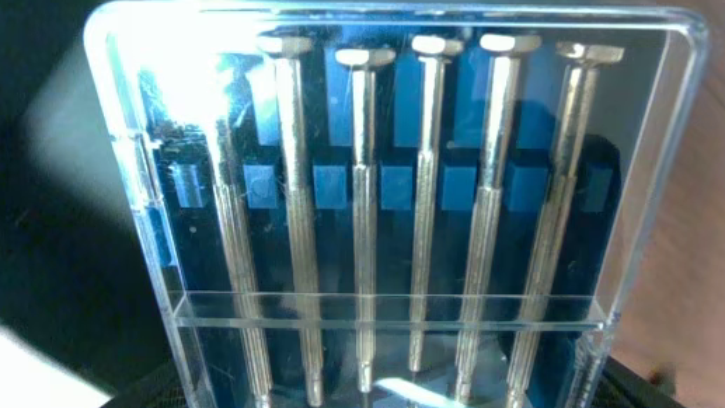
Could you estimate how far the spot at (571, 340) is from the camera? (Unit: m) 0.08
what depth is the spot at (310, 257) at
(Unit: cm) 8
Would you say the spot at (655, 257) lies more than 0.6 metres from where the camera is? No.
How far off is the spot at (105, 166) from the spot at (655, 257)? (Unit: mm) 354
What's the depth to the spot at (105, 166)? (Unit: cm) 27
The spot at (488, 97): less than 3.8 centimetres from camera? No.
